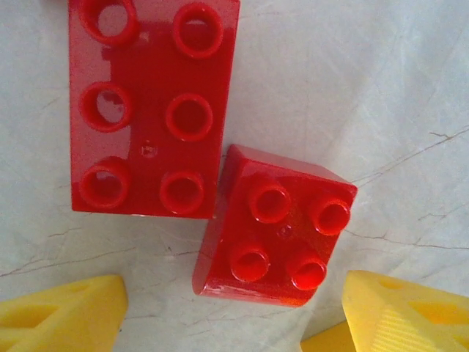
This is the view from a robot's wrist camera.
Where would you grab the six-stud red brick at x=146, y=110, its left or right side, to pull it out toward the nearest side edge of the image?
left
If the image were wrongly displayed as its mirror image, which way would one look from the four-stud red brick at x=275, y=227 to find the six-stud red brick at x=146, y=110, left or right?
right
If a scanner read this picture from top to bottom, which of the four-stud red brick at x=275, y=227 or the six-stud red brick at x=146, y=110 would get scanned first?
the six-stud red brick
